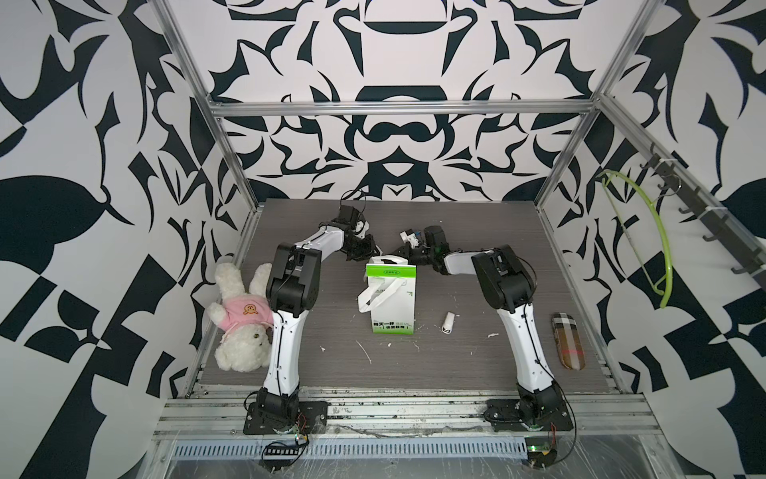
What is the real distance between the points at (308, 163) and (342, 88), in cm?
31.9
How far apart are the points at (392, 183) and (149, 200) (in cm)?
77.0
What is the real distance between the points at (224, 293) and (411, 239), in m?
0.599
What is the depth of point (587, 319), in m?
0.971
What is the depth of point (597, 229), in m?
0.948
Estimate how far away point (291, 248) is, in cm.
64.2
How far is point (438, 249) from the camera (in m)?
0.922
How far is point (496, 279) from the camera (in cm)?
64.8
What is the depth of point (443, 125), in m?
1.019
